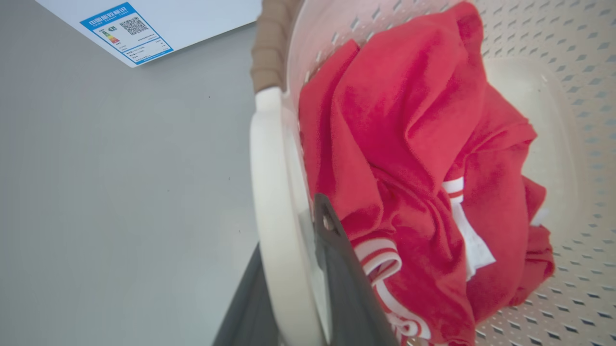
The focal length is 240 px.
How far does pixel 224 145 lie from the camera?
0.388 meters

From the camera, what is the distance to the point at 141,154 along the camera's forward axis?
376 mm

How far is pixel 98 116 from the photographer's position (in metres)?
0.373

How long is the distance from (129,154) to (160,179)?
6.5cm

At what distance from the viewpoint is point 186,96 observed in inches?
15.13

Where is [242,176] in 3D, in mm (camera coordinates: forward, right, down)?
(387, -105, -13)

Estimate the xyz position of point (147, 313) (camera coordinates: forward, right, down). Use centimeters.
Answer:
(37.2, -25.6, 20.9)

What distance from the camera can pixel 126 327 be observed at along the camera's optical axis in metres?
0.369

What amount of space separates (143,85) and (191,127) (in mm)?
105

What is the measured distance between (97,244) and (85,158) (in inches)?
5.54

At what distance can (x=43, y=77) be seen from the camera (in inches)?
14.57

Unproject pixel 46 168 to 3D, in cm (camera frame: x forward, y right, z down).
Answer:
(36.7, -42.4, -2.4)

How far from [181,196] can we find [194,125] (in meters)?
0.118

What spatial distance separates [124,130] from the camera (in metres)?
0.375

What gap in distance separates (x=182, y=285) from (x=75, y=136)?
29.8 cm

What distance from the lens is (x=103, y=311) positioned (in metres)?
0.370

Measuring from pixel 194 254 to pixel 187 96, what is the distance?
0.259 metres

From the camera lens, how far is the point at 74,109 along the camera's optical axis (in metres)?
0.371
